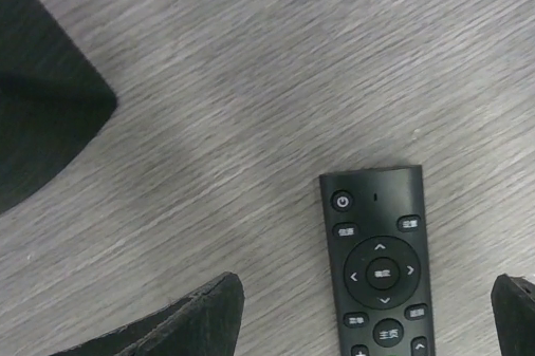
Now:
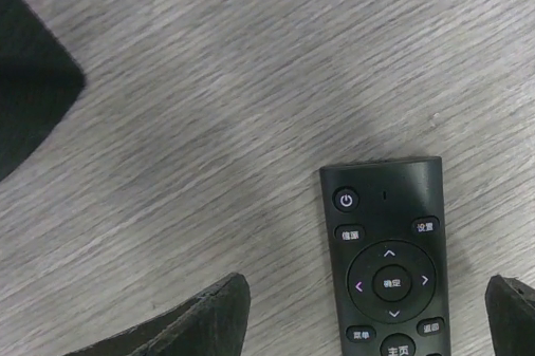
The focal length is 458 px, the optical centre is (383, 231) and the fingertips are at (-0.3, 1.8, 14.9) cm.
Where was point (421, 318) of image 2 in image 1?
[408, 304]
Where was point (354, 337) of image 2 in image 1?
[350, 322]
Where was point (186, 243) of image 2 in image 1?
[201, 243]
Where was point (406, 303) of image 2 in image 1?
[395, 291]
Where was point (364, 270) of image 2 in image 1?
[358, 263]
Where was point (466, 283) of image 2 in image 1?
[446, 276]
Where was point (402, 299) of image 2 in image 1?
[391, 287]
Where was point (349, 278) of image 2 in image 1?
[345, 269]
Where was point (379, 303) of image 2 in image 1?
[371, 291]
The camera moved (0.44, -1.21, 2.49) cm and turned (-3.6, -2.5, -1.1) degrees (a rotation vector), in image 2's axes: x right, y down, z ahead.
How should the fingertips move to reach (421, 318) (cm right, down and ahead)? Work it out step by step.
Match in image 1: (408, 304)
Lens distortion: small
With the camera's turn undone = (408, 304) rotated by (3.6, 2.5, 1.1) degrees = (427, 276)
Disparity in y = 276 - 318 = -42 px
Pixels from centre = 276 - 231 = 45 px
Depth = (focal length * move down - pixels from centre * move ahead) / disparity = (458 * (-1.21) - 45 * 2.49) / (-42) = (-554.18 - 112.05) / (-42) = -666.23 / (-42) = 15.9 cm
Right of the camera = (x - centre x) * depth / focal length = (421 - 383) * 15.9 / 458 = 1.3 cm
Down from the camera = (y - centre y) * depth / focal length = (318 - 231) * 15.9 / 458 = 3.0 cm
From the fingertips = (right, down, depth) - fingertips = (1.3, 3.0, 15.9) - (-0.3, 1.8, 14.9) = (1.6, 1.2, 1.0) cm
Is that point where the fingertips would close? maybe
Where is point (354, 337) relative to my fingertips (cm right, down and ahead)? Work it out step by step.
Match in image 1: (350, 322)
Lens distortion: small
With the camera's turn undone = (350, 322) rotated by (3.6, 2.5, 1.1) degrees = (369, 292)
Disparity in y = 292 - 337 = -45 px
Pixels from centre = 292 - 231 = 61 px
Depth = (focal length * move down - pixels from centre * move ahead) / disparity = (458 * (-1.21) - 61 * 2.49) / (-45) = (-554.18 - 151.89) / (-45) = -706.07 / (-45) = 15.7 cm
Right of the camera = (x - centre x) * depth / focal length = (354 - 383) * 15.7 / 458 = -1.0 cm
Down from the camera = (y - centre y) * depth / focal length = (337 - 231) * 15.7 / 458 = 3.6 cm
From the fingertips = (right, down, depth) - fingertips = (-1.0, 3.6, 15.7) - (-0.3, 1.8, 14.9) = (-0.7, 1.8, 0.8) cm
Is that point where the fingertips would close? maybe
